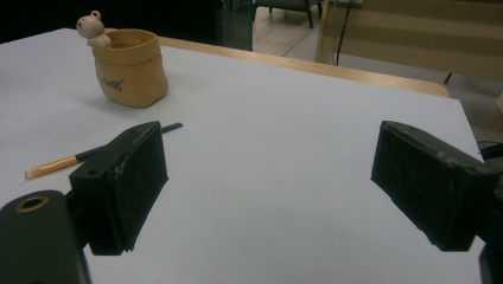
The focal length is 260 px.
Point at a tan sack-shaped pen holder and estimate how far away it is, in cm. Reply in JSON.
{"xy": [128, 60], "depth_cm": 28.8}
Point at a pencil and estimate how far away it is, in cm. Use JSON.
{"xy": [43, 169], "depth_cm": 23.3}
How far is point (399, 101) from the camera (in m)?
0.346
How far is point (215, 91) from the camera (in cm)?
36.6
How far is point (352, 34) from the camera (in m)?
1.424
